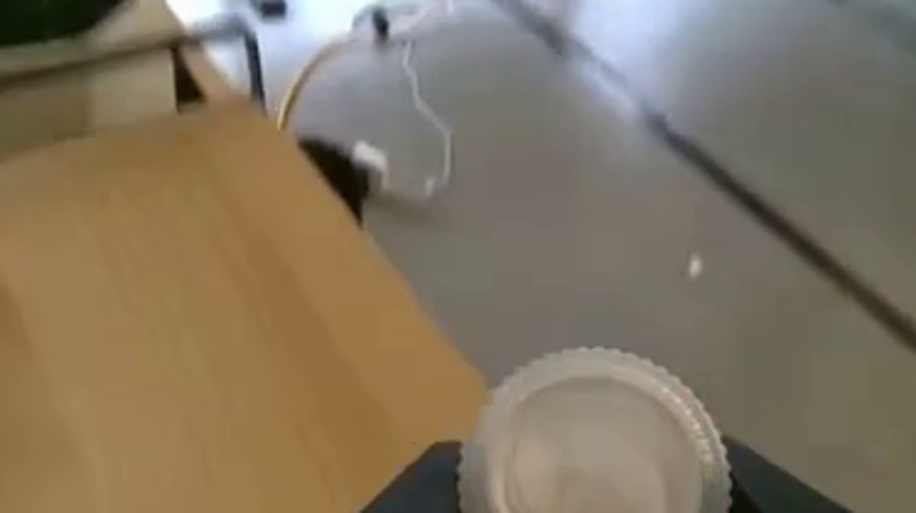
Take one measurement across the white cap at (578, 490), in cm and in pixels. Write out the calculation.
Actual size ≈ 3.0 cm
Edges: (460, 490), (728, 490)
Size in the image = 728 - 460 = 268 px
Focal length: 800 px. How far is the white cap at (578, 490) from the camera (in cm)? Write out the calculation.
Distance = focal length * actual size / size in the image = 800 * 3.0 / 268 = 9.0 cm
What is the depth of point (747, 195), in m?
1.974
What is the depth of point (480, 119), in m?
2.043
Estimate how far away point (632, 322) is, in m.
1.662
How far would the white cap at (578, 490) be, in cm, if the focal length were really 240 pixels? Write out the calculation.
Distance = focal length * actual size / size in the image = 240 * 3.0 / 268 = 2.7 cm
